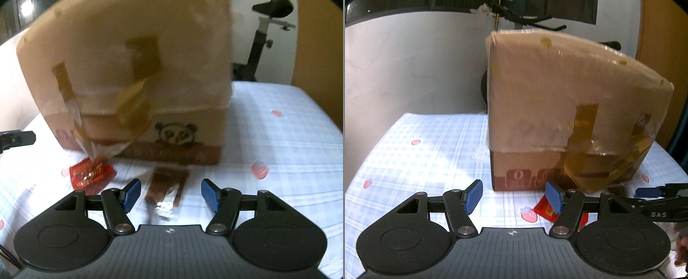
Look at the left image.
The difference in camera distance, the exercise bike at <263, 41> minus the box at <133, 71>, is 50.9 cm.
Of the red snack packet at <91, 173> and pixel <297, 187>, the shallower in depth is pixel <297, 187>.
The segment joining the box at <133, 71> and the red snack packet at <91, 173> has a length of 15.8 cm.
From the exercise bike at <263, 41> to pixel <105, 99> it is 92.1 cm.
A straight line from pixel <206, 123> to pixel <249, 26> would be 122.7 cm long.
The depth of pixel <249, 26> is 84.3 cm.
